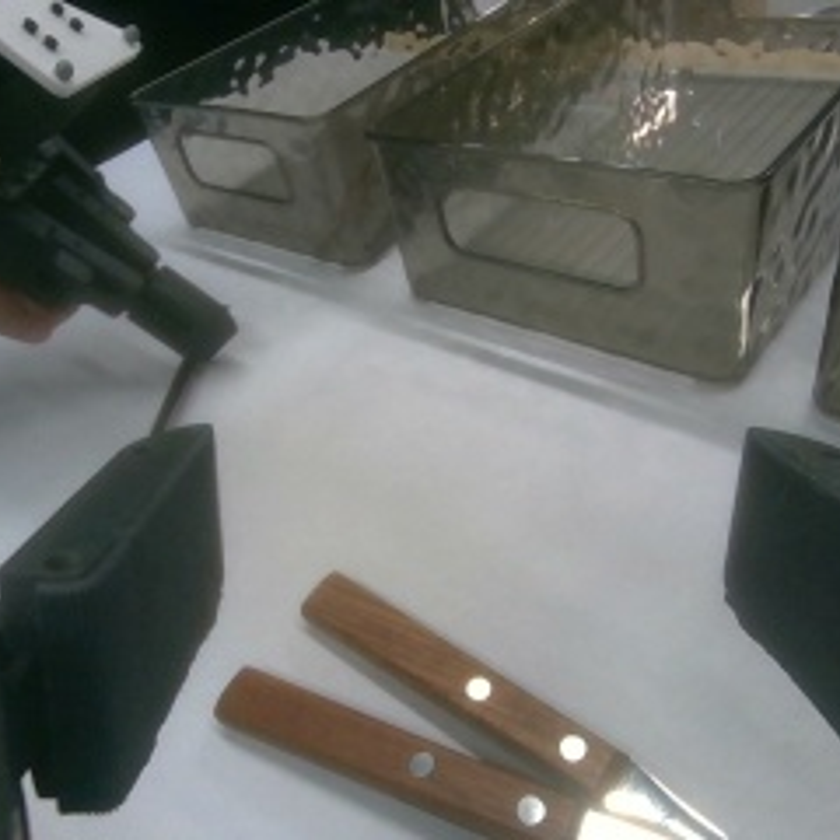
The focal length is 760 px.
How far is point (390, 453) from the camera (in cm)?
27.2
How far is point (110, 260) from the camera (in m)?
0.296
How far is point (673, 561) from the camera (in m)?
0.215
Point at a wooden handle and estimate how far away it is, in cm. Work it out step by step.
Location: (502, 806)
Opposite edges: (386, 794), (410, 736)
Size in pixels = sqrt((410 - 386)**2 + (794 - 736)**2) = 63 px
Actual size ~ 1.4 cm
Depth = focal length * actual size / size in pixels = 760 * 1.4 / 63 = 16.9 cm
